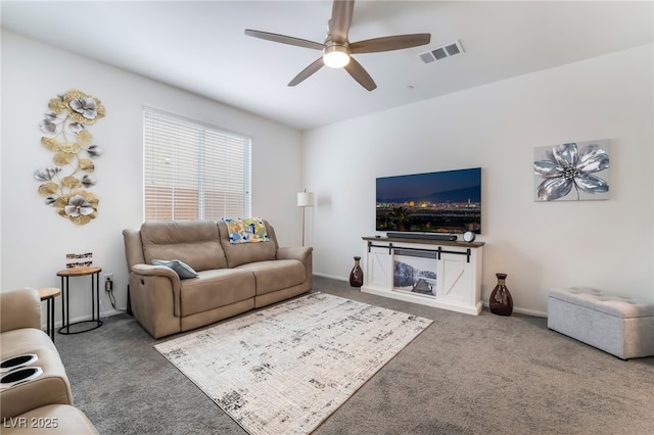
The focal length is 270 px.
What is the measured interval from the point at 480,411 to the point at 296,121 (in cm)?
460

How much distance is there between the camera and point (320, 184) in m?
5.21

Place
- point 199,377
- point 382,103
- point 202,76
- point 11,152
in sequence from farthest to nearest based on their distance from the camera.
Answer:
point 382,103 > point 202,76 > point 11,152 > point 199,377

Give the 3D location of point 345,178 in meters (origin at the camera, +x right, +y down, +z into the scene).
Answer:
(0.34, -0.70, 4.83)

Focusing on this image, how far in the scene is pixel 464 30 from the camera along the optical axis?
2.42 m

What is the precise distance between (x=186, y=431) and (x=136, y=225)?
2667mm

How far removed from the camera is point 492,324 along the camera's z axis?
9.44 feet

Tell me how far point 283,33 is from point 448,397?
3176 mm

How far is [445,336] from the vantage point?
257cm

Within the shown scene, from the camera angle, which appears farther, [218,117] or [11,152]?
[218,117]

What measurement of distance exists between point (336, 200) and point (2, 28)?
425 cm

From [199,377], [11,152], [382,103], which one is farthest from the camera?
[382,103]

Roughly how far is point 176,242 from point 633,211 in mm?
4910

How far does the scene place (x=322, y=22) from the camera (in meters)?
2.34

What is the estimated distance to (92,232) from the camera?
9.71ft

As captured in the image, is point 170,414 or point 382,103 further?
point 382,103

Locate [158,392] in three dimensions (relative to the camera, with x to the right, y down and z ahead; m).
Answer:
(-1.08, 1.12, 1.73)

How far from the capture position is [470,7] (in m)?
2.15

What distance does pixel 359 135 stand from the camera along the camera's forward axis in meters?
4.66

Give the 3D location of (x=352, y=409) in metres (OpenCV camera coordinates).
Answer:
(0.15, 1.13, 1.59)

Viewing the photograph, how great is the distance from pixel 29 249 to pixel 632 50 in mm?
6185

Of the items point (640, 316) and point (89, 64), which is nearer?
point (640, 316)

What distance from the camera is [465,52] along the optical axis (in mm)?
2748
